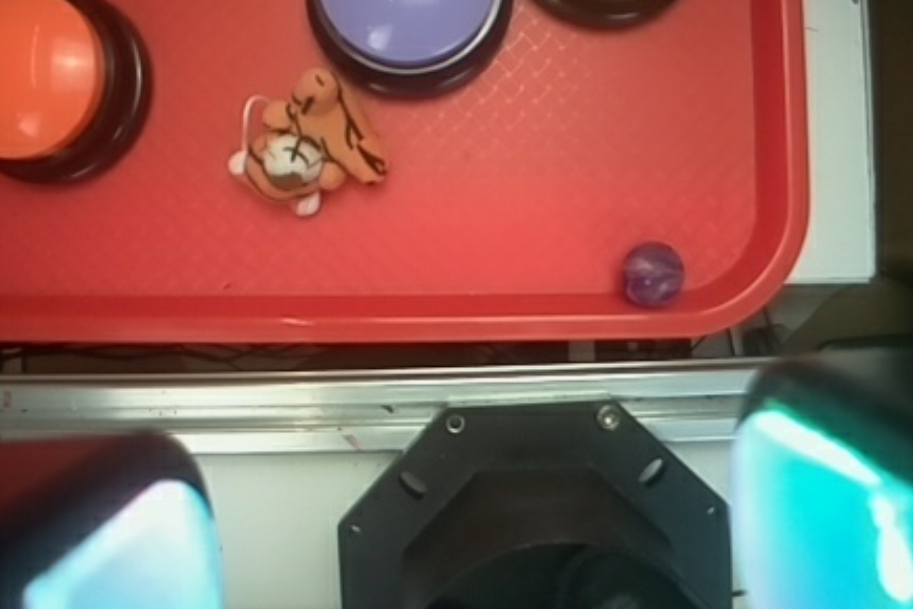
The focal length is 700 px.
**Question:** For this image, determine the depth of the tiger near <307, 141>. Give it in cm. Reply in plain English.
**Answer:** From the viewpoint of this photo, the tiger near <307, 141> is 26.5 centimetres away.

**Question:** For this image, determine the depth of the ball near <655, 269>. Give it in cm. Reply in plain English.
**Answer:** From the viewpoint of this photo, the ball near <655, 269> is 27.9 centimetres away.

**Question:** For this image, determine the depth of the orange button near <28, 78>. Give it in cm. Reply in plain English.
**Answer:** From the viewpoint of this photo, the orange button near <28, 78> is 25.8 centimetres away.

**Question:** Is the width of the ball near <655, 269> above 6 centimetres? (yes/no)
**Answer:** No

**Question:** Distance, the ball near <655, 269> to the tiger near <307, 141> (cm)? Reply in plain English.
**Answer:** The ball near <655, 269> and the tiger near <307, 141> sit about 14.6 centimetres from each other.

